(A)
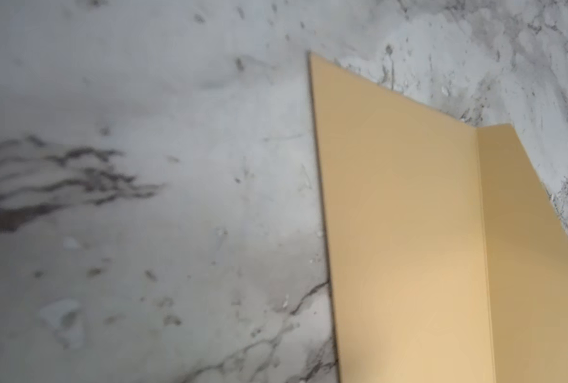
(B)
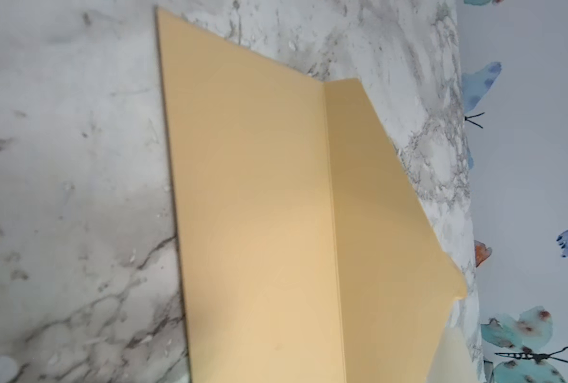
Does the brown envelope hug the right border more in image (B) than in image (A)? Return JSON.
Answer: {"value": "no"}
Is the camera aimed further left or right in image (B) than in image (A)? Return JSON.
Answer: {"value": "right"}
